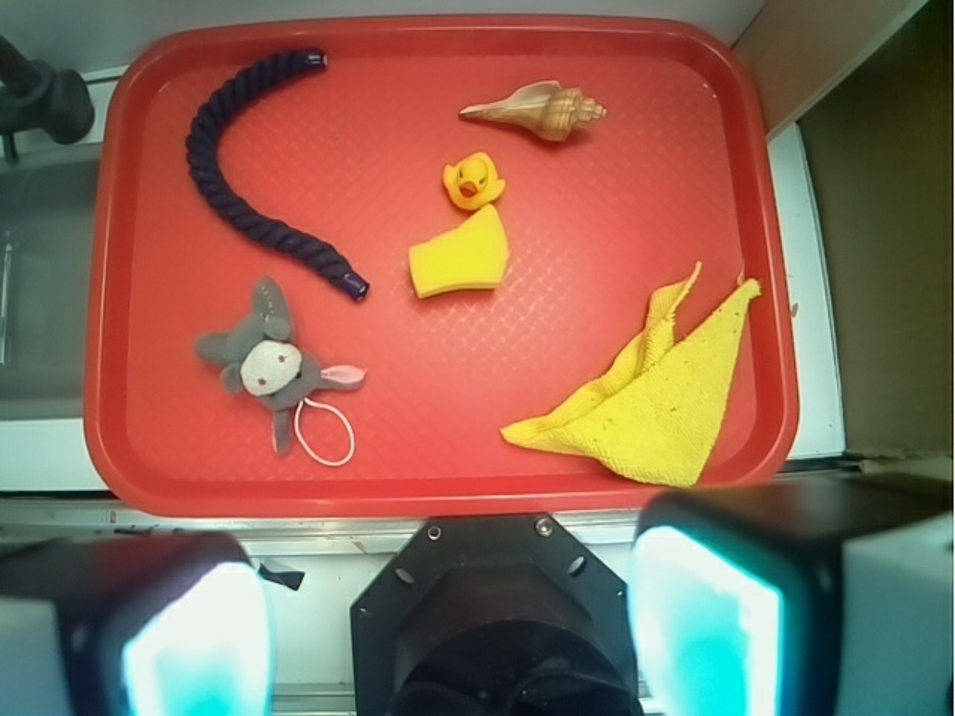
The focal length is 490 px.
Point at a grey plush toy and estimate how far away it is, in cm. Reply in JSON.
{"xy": [266, 361], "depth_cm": 24.8}
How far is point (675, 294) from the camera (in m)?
0.284
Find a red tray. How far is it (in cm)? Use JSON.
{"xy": [448, 433], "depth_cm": 28.1}
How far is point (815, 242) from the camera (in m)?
0.296
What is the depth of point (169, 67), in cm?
29.1
